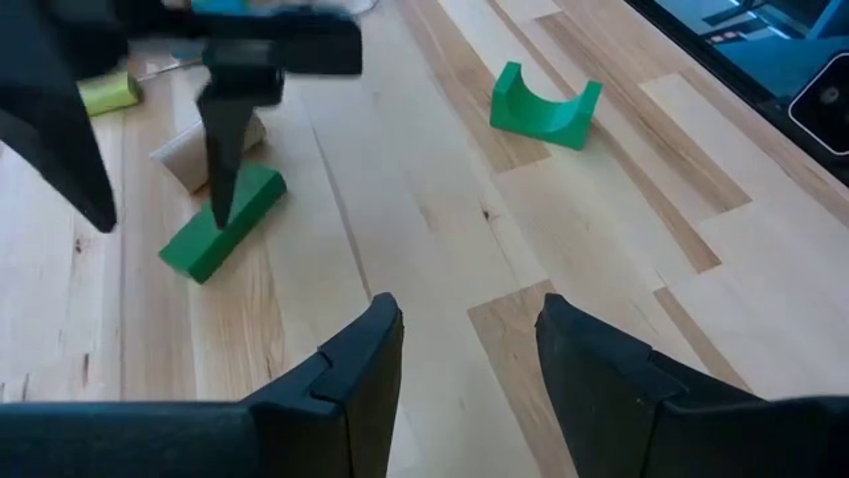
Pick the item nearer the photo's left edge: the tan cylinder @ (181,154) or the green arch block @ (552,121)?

the tan cylinder

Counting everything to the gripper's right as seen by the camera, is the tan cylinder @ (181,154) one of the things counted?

no

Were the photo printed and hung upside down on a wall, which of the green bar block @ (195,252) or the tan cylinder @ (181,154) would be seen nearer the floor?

the tan cylinder

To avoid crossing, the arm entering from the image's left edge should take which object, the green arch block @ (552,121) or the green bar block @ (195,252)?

the green bar block

